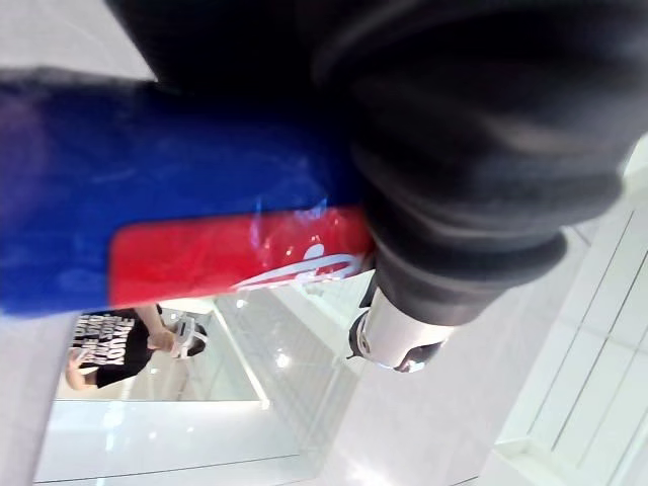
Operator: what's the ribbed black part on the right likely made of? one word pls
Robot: Rubber
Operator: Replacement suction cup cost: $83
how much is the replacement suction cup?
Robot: The replacement suction cup costs $83.
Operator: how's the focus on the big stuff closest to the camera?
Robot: It's soft and a bit blurry.
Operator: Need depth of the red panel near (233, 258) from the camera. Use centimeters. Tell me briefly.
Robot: Depth: 6.0 cm.
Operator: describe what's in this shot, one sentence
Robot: A blue object with a red patch and a ribbed black part fill the close foreground, with a person in a black printed shirt seen sideways in a bright white room behind.
